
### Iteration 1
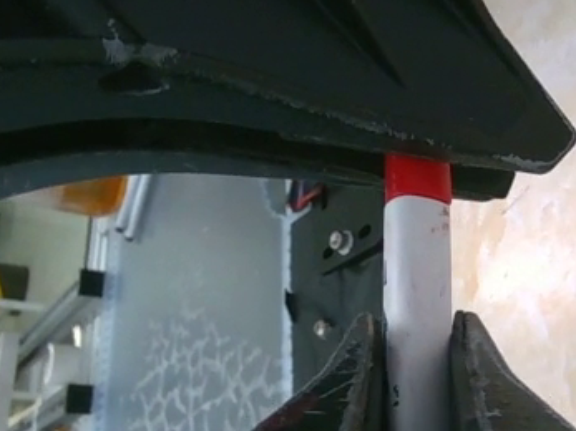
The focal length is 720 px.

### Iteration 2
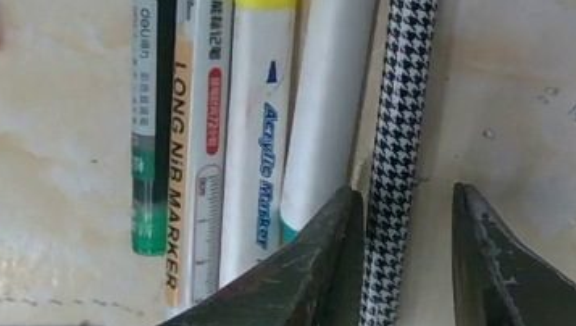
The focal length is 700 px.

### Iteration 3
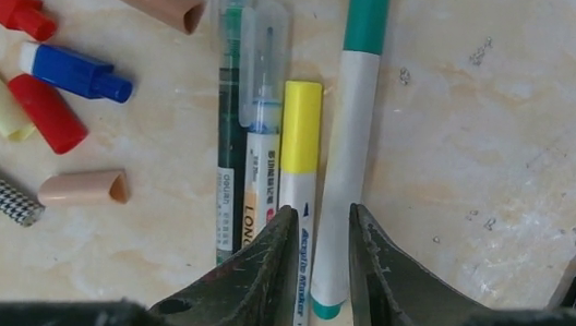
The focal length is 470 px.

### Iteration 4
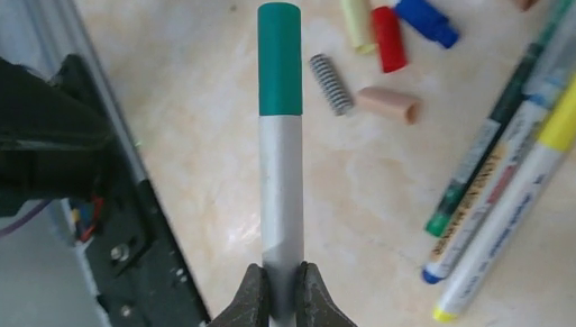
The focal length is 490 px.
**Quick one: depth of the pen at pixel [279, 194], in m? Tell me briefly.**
Roughly 0.136 m.

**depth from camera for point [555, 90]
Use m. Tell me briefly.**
Estimated at 0.191 m.

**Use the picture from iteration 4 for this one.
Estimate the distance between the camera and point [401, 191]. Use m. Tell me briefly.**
Its depth is about 0.245 m.

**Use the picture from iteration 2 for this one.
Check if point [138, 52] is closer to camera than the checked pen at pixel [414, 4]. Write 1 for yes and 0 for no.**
0

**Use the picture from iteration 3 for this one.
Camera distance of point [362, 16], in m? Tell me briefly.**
I'd say 0.145 m.

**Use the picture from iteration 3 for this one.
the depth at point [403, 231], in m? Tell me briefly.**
Depth: 0.163 m.

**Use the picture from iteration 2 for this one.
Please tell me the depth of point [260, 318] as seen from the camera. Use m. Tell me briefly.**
Maybe 0.083 m.

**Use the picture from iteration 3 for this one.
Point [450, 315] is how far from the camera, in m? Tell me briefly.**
Point [450, 315] sits about 0.067 m away.

